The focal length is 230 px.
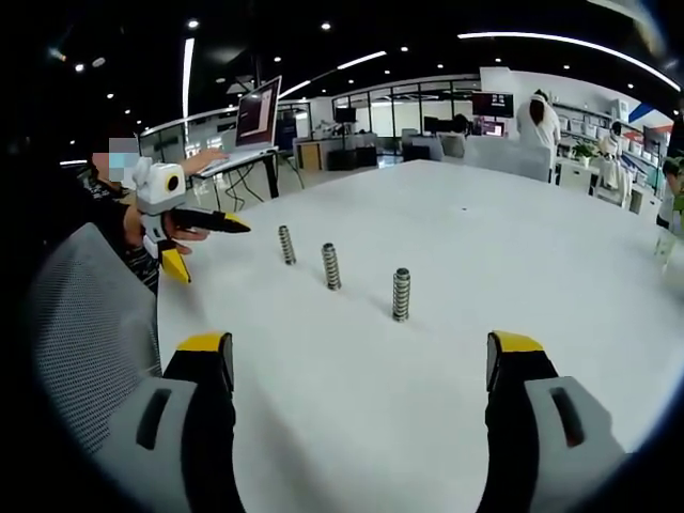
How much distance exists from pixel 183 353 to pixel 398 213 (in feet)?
1.684

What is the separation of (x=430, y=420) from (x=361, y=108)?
642.4 centimetres

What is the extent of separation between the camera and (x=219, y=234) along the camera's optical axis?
50.0cm

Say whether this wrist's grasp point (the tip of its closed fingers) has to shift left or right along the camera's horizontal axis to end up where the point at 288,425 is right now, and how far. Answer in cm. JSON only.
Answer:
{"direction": "left", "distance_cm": 5.2}

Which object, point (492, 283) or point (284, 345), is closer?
point (284, 345)

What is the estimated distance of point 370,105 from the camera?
5048mm

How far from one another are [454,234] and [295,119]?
6075 mm

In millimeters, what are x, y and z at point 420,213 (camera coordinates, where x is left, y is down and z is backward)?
(-169, -81, -526)

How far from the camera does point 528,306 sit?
209mm

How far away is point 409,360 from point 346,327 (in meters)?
0.075

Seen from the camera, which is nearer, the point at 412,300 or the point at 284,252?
the point at 412,300

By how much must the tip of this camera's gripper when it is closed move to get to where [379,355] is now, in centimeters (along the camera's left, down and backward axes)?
(-2.3, 3.8, -6.4)

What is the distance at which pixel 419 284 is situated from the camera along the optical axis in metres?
0.280

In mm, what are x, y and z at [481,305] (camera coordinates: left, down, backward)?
(-154, 69, -230)

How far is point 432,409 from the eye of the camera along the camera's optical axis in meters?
0.132

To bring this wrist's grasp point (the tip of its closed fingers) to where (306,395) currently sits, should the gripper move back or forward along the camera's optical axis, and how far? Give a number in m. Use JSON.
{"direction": "forward", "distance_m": 0.029}

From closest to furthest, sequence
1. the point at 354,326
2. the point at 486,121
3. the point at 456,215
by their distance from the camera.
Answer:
the point at 354,326
the point at 456,215
the point at 486,121

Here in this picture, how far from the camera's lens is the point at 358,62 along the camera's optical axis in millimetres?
3839

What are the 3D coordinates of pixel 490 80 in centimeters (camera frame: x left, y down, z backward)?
(-263.8, -313.8, -279.3)

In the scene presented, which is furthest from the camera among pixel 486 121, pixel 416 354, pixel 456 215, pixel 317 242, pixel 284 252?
pixel 486 121

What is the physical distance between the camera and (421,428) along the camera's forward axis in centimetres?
12.0

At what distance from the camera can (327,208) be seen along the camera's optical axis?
1.918 feet

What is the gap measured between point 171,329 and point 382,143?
18.260 feet

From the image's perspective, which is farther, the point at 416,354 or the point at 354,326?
the point at 354,326

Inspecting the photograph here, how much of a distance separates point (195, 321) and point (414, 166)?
1067mm

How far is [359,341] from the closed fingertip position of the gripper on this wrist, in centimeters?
8.8

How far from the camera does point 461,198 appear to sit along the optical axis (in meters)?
0.602
